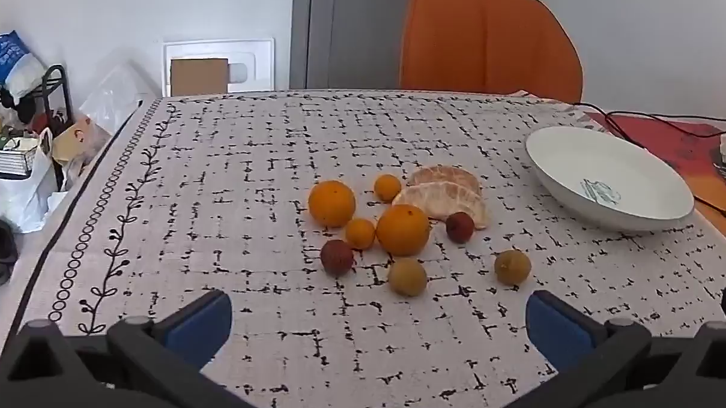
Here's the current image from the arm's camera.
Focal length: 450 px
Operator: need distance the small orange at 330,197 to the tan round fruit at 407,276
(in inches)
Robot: About 4 in
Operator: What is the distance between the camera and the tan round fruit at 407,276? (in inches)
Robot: About 12 in
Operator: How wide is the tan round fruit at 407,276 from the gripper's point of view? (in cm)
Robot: About 3 cm
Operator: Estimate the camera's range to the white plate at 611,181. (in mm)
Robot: About 482 mm
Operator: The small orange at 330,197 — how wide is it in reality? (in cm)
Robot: About 4 cm
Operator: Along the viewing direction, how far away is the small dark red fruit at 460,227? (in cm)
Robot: About 36 cm
